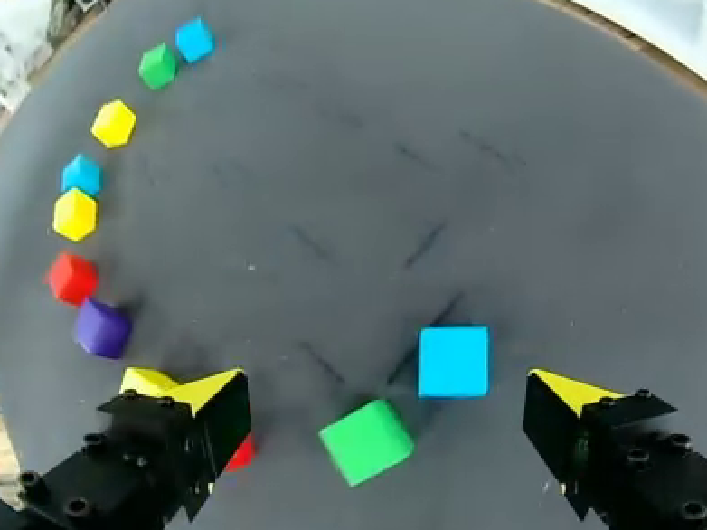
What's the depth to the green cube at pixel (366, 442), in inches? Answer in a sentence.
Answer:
From the viewpoint of this photo, the green cube at pixel (366, 442) is 6.3in away.
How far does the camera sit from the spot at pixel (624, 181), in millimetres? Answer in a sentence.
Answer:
Looking through the camera, the spot at pixel (624, 181) is about 194mm away.
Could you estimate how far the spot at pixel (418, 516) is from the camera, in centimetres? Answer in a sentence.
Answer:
In camera coordinates, the spot at pixel (418, 516) has a depth of 16.8cm.
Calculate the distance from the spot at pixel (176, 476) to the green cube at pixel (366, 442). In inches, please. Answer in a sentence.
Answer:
The 3D distance between the spot at pixel (176, 476) and the green cube at pixel (366, 442) comes to 4.2in.
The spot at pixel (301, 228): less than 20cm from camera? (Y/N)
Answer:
N
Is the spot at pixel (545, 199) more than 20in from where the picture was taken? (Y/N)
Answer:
N
